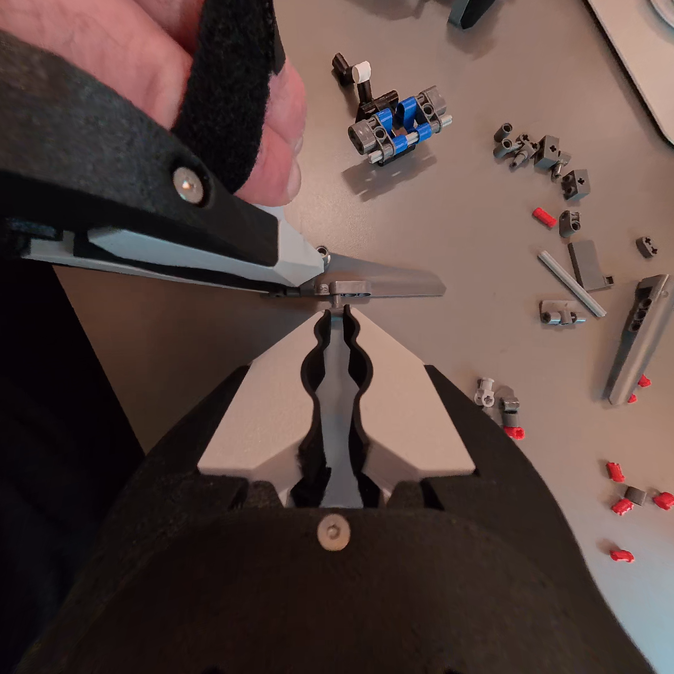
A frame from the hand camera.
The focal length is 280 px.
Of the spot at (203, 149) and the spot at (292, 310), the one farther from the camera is the spot at (292, 310).
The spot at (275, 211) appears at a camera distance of 0.10 m.
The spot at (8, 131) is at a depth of 0.03 m.
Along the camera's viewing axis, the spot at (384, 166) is 0.17 m out.
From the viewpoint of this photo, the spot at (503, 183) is 0.18 m away.
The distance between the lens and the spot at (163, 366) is 0.15 m.
